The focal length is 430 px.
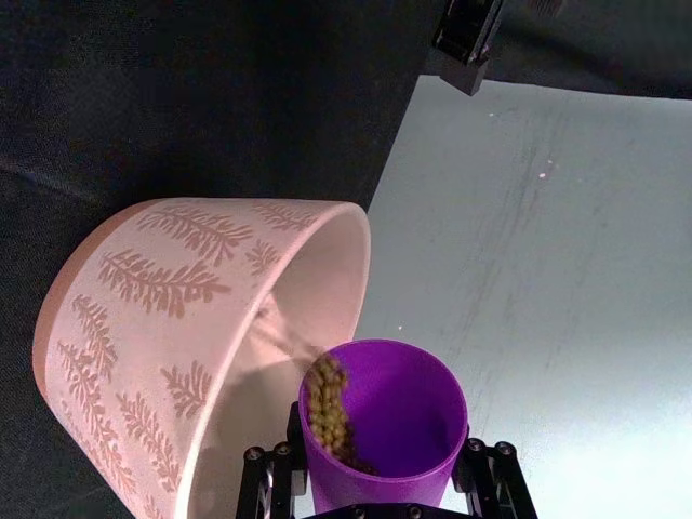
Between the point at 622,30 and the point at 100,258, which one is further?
the point at 622,30

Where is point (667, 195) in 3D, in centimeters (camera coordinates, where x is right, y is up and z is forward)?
(51.1, 10.3, 66.9)

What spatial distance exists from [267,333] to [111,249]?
10.2 cm

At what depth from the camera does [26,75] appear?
110mm

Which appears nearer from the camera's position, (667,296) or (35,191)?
(35,191)

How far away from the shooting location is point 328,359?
0.154 m

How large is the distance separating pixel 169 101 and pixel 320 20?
129 millimetres

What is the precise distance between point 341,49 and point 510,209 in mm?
519

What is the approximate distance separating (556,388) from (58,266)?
0.688m

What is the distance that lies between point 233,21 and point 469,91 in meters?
0.110

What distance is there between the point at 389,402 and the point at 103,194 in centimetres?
12.7

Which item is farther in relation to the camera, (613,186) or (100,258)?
(613,186)

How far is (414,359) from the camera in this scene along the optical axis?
155mm

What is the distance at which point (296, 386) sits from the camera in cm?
21.9

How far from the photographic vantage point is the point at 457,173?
748 millimetres

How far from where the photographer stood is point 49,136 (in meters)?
0.120

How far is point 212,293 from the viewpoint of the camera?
0.359 ft

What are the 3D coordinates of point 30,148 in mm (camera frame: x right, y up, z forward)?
(-87, 31, 117)

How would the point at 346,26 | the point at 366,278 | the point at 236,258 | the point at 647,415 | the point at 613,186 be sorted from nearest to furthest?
the point at 236,258, the point at 366,278, the point at 346,26, the point at 647,415, the point at 613,186

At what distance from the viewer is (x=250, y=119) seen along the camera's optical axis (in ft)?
0.693

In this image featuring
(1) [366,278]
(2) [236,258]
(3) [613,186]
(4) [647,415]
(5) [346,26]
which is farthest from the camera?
(3) [613,186]

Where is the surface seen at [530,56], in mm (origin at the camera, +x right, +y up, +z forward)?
(286, 315, 653)

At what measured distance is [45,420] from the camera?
0.151 metres
